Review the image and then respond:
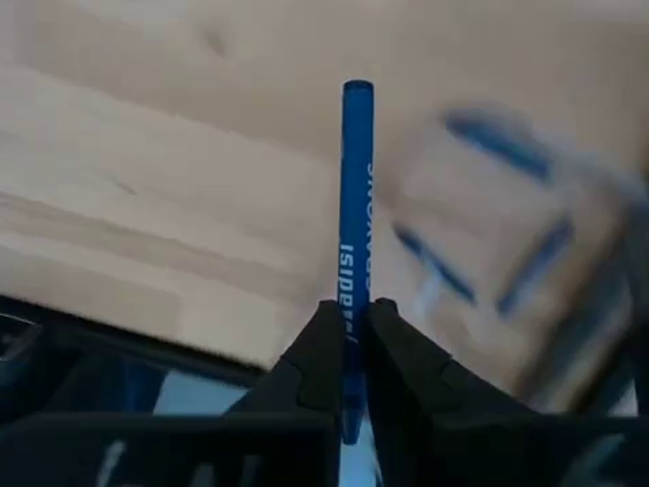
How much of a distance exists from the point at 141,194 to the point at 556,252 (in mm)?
321

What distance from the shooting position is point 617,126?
0.990 ft

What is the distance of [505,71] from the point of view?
28.8 cm

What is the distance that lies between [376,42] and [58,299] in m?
0.324

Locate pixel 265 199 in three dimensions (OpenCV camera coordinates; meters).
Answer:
(-0.044, -0.033, 0.326)

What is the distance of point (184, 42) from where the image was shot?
0.284 metres

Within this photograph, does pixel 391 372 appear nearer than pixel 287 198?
Yes

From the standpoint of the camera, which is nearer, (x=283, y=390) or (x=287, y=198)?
(x=283, y=390)

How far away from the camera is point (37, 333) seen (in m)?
0.345

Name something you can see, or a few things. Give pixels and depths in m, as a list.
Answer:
- blue crayon [356, 176]: 0.101 m

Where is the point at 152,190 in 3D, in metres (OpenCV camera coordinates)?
(-0.129, -0.040, 0.325)

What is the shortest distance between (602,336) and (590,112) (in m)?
0.182

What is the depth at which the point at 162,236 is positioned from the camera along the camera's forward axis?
0.340 meters

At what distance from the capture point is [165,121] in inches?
11.98

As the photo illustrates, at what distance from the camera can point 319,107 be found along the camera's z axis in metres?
0.299

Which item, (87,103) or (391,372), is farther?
(87,103)

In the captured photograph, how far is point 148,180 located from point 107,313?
0.421 ft

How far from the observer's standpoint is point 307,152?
0.312m
